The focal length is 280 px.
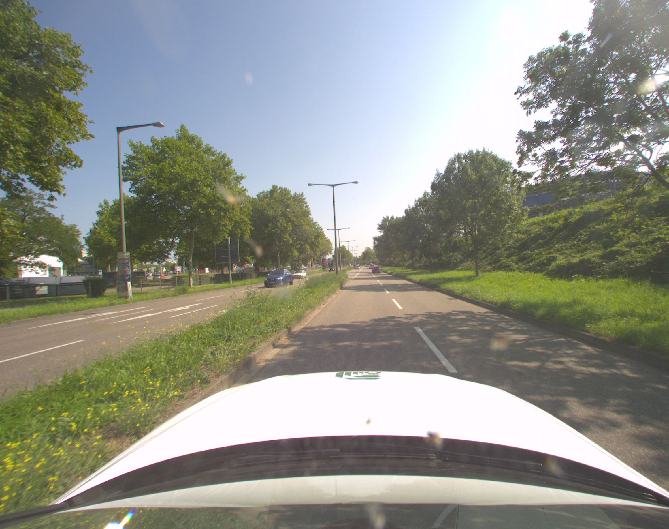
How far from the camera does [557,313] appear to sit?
6375 mm

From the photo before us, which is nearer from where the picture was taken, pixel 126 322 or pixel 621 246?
pixel 126 322

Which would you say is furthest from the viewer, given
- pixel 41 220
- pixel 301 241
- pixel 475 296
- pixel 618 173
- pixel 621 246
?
pixel 301 241

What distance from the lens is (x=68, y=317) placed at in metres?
12.4

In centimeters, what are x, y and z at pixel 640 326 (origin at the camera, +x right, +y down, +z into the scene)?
(576, 114, 485)

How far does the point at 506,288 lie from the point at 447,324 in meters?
7.53

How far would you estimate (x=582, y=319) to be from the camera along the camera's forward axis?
5.66 metres

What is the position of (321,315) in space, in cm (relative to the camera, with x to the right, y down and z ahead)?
(-39, 157, 878)

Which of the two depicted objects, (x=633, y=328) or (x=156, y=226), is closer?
(x=633, y=328)

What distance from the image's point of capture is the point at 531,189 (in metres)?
9.63

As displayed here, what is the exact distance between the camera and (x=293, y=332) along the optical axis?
6651 mm

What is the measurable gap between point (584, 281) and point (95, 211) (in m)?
56.9

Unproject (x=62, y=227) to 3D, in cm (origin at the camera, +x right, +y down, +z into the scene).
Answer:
(-2591, -349, 2874)

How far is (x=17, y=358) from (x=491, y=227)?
2109cm

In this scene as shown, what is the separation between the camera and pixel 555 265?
14.2 m

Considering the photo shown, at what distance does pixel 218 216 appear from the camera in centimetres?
2251

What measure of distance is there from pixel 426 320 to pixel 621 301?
5.69 m

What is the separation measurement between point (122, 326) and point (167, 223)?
15.9 m

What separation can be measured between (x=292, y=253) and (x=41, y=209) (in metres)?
38.7

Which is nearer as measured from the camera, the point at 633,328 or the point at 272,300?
the point at 633,328

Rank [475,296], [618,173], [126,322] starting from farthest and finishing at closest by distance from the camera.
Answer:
1. [475,296]
2. [126,322]
3. [618,173]

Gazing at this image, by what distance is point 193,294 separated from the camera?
2147 cm

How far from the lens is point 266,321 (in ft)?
21.8
